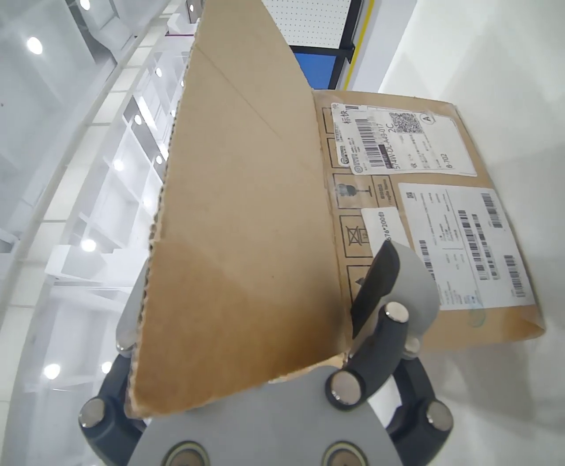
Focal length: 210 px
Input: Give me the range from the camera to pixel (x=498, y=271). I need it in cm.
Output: ~15.1 cm
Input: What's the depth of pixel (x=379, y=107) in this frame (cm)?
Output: ~20.5 cm
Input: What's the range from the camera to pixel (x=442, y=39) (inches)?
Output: ~8.1 in
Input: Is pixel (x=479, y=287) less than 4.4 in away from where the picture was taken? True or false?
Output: False
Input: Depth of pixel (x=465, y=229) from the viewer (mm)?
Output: ~162 mm
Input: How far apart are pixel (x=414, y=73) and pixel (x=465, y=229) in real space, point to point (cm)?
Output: ~23.5 cm
